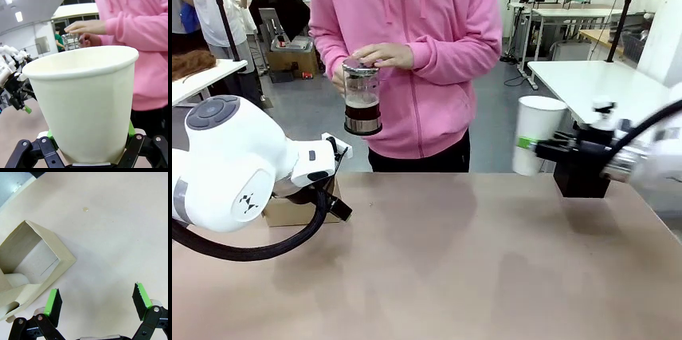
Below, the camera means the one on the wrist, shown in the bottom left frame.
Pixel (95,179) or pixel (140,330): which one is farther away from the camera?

pixel (95,179)

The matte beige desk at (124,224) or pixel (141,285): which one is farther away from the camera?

the matte beige desk at (124,224)

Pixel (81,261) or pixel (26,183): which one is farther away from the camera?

pixel (26,183)

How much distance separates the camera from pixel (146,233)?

22.2 cm

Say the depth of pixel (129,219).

23.0 cm

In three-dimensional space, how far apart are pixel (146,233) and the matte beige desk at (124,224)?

4.7 cm

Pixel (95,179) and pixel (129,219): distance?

12.2 cm

